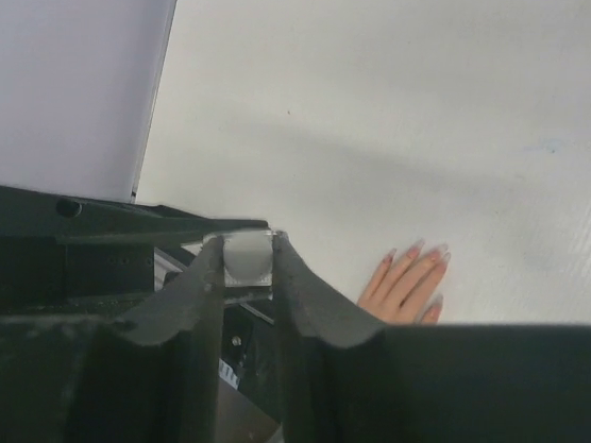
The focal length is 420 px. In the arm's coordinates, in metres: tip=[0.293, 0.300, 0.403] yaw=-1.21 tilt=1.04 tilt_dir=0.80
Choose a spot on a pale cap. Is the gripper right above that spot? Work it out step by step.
Pale cap: pixel (248, 258)
Spot straight below the gripper: (457, 212)
Offset right in the image ≈ 0.014 m, after correcting for the viewing angle (in raw pixels, the point is left of the landing spot)
Offset up in the image ≈ -0.003 m
Image right, in the arm's axes = (cos(yaw), sin(yaw)) = (cos(-1.21), sin(-1.21)) = (0.353, -0.936)
Image up, in the arm's axes = (-sin(yaw), cos(yaw)) = (0.936, 0.353)
Move = offset right × image right + offset up × image up = 0.014 × (0.353, -0.936) + (-0.003) × (0.936, 0.353) = (0.002, -0.014) m
New position = tip + move = (0.293, 0.300) + (0.002, -0.014) = (0.295, 0.286) m
Length of the move = √(0.002² + (-0.014)²) = 0.014 m
Lined up (within 0.02 m)? 0.014 < 0.02, so yes
